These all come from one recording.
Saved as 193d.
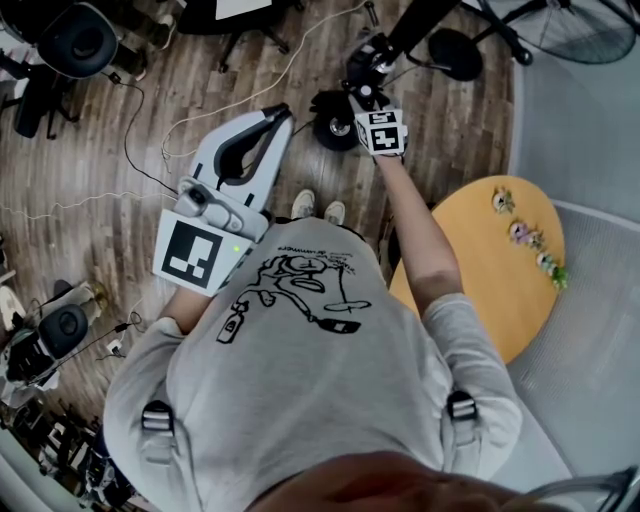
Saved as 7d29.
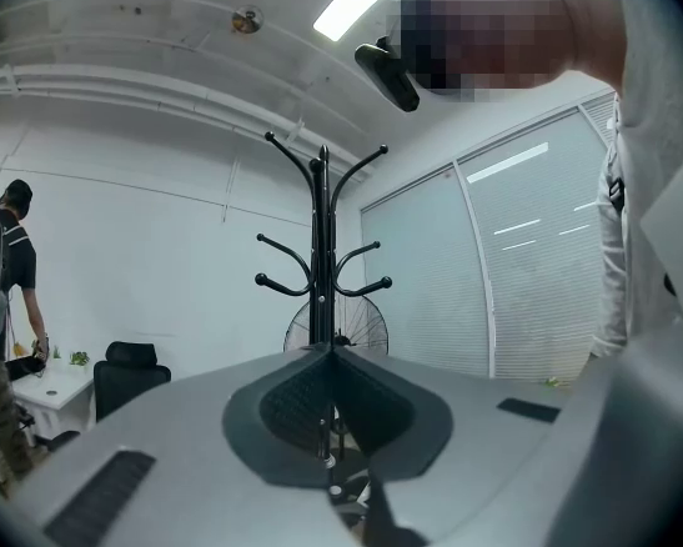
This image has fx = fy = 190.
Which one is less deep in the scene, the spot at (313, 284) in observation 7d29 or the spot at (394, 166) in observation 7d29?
The spot at (313, 284) in observation 7d29.
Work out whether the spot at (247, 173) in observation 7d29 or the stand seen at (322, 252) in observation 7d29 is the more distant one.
The spot at (247, 173) in observation 7d29.
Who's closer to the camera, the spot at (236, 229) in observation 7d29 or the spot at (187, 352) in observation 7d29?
The spot at (187, 352) in observation 7d29.
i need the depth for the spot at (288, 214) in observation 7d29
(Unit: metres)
1.77 m.
